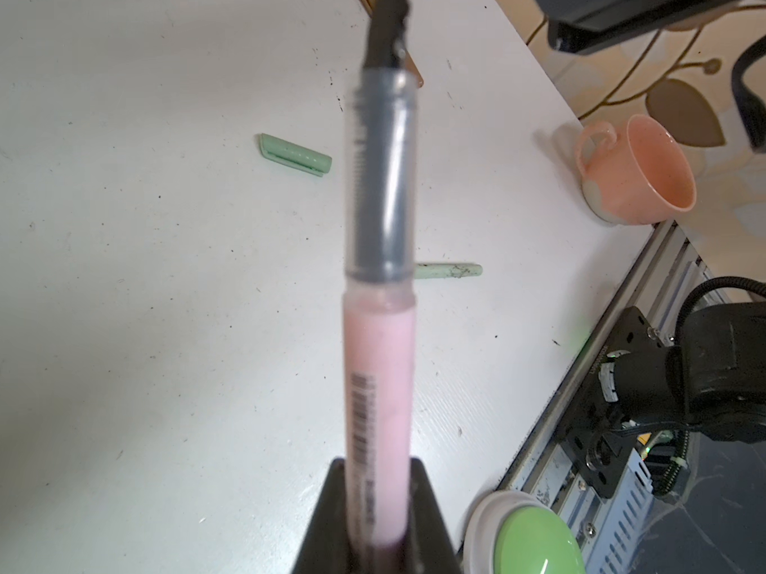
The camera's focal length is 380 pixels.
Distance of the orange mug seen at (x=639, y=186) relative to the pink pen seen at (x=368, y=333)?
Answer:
459 mm
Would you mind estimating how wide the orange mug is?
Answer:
129 mm
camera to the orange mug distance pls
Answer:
405 mm
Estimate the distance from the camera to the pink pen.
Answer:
55 mm
